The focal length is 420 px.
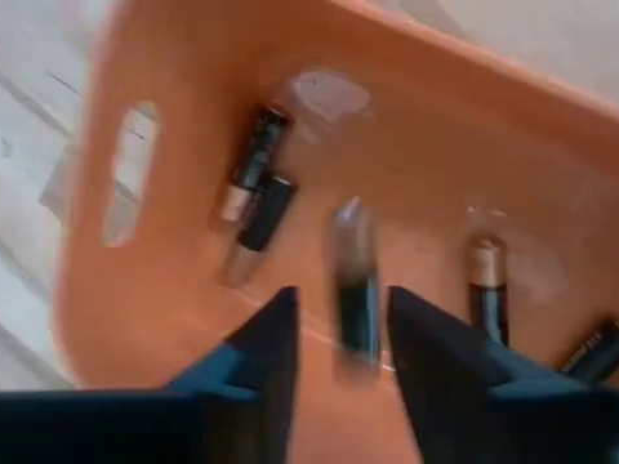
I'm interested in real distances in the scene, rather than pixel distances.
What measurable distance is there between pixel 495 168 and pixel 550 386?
11.6 cm

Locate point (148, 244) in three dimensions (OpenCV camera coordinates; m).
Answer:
(-0.057, 0.004, 0.149)

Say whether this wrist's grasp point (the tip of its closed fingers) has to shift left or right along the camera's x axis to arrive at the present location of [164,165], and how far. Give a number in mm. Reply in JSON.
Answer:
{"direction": "left", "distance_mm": 58}

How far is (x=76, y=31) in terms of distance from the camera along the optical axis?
0.181 metres

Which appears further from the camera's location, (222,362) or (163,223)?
(163,223)

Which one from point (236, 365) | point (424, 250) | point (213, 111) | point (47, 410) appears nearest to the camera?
point (47, 410)

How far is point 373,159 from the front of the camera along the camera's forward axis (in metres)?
0.168

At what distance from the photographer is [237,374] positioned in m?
0.062

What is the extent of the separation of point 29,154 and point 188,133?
4.58 inches

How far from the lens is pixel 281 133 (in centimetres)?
16.9

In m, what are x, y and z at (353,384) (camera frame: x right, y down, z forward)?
(0.020, 0.067, 0.184)

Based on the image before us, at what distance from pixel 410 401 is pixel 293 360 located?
0.026 metres

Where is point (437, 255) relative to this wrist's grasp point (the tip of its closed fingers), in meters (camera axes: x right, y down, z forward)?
(0.043, -0.009, 0.063)

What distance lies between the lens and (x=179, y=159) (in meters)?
0.145

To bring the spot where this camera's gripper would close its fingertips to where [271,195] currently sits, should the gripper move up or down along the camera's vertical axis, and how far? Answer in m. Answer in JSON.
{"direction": "up", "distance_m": 0.034}

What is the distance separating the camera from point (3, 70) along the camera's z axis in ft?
0.639

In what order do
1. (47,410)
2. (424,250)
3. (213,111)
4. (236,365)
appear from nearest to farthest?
(47,410) < (236,365) < (213,111) < (424,250)

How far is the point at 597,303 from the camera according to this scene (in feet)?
0.528

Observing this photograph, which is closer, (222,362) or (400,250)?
(222,362)

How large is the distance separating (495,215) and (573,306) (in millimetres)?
47

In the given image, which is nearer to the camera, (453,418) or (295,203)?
(453,418)

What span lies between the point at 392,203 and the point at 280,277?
6.0cm

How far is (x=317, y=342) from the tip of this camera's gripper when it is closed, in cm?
9.0

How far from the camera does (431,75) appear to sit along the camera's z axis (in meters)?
0.148

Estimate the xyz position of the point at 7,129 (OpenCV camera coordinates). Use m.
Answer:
(-0.149, -0.051, 0.204)

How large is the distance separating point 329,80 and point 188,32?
0.063 meters

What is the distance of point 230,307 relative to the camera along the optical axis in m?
0.195
